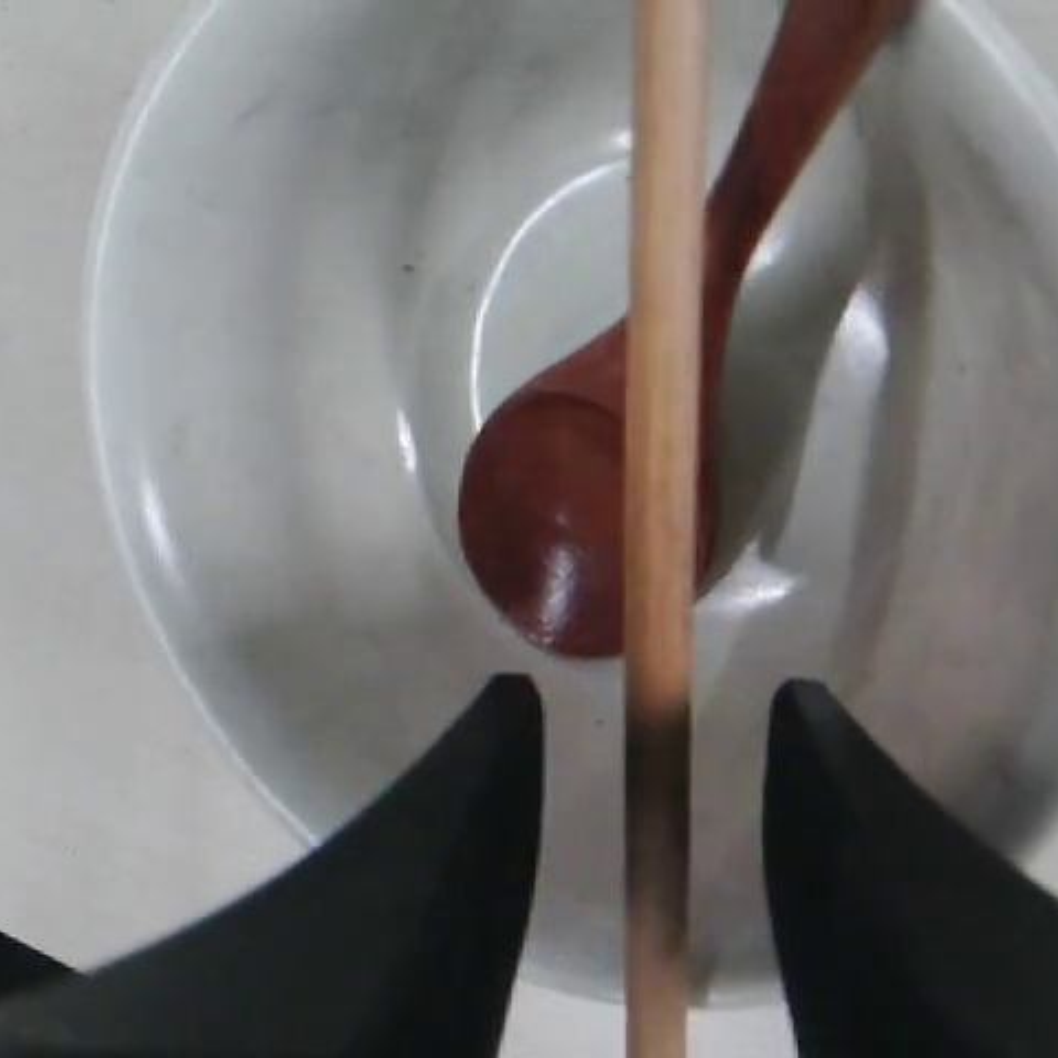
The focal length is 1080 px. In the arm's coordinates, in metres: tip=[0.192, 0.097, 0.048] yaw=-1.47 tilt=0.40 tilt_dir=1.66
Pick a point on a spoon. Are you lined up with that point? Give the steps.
Spoon: at (560, 519)
Going straight down, the gripper lands at: (764, 598)
Gap right in the image ≈ -0.025 m
Gap up in the image ≈ 0.016 m
Image right, in the arm's axes = (cos(yaw), sin(yaw)) = (cos(-1.47), sin(-1.47)) = (0.101, -0.995)
Image up, in the arm's axes = (-sin(yaw), cos(yaw)) = (0.995, 0.101)
Move = gap right * image right + gap up * image up = -0.025 * (0.101, -0.995) + 0.016 * (0.995, 0.101) = (0.013, 0.026) m
Goal = tip + move = (0.192, 0.097) + (0.013, 0.026) = (0.205, 0.123) m
Length of the move = sqrt(0.013^2 + 0.026^2) = 0.029 m
Lined up (within 0.02 m)? 0.029 >= 0.02, so no
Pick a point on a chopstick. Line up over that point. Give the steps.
Chopstick: at (666, 331)
Going straight down, the gripper lands at: (764, 598)
Gap right in the image ≈ 0.003 m
Gap up in the image ≈ 0.053 m
Image right, in the arm's axes = (cos(yaw), sin(yaw)) = (cos(-1.47), sin(-1.47)) = (0.101, -0.995)
Image up, in the arm's axes = (-sin(yaw), cos(yaw)) = (0.995, 0.101)
Move = gap right * image right + gap up * image up = 0.003 * (0.101, -0.995) + 0.053 * (0.995, 0.101) = (0.053, 0.002) m
Goal = tip + move = (0.192, 0.097) + (0.053, 0.002) = (0.245, 0.099) m
Length of the move = sqrt(0.053^2 + 0.002^2) = 0.053 m
Lined up to begin with (within 0.02 m)? 0.053 >= 0.02, so no
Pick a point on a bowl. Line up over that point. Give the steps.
Bowl: at (252, 441)
Going straight down, the gripper lands at: (764, 598)
Gap right in the image ≈ -0.069 m
Gap up in the image ≈ 0.023 m
Image right, in the arm's axes = (cos(yaw), sin(yaw)) = (cos(-1.47), sin(-1.47)) = (0.101, -0.995)
Image up, in the arm's axes = (-sin(yaw), cos(yaw)) = (0.995, 0.101)
Move = gap right * image right + gap up * image up = -0.069 * (0.101, -0.995) + 0.023 * (0.995, 0.101) = (0.016, 0.071) m
Goal = tip + move = (0.192, 0.097) + (0.016, 0.071) = (0.208, 0.168) m
Length of the move = sqrt(0.016^2 + 0.071^2) = 0.073 m
Lined up to begin with (within 0.02 m)? 0.073 >= 0.02, so no
